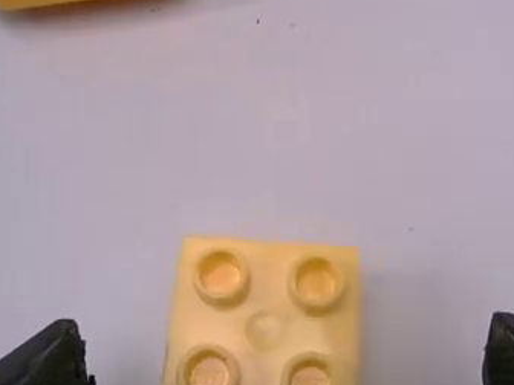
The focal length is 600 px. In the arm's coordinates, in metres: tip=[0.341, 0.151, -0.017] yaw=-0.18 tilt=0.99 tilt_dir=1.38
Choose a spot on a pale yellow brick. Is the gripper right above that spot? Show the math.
Pale yellow brick: at (260, 367)
Going straight down, the gripper lands at: (286, 354)
Gap right in the image ~ -0.005 m
Gap up in the image ~ -0.003 m
Image right, in the arm's axes = (cos(yaw), sin(yaw)) = (cos(-0.18), sin(-0.18)) = (0.984, -0.179)
Image up, in the arm's axes = (-sin(yaw), cos(yaw)) = (0.179, 0.984)
Move = gap right * image right + gap up * image up = -0.005 * (0.984, -0.179) + (-0.003) * (0.179, 0.984) = (-0.005, -0.002) m
New position = tip + move = (0.341, 0.151) + (-0.005, -0.002) = (0.336, 0.149) m
Length of the move = sqrt((-0.005)**2 + (-0.002)**2) = 0.005 m
Lined up (within 0.02 m)? 0.005 < 0.02, so yes
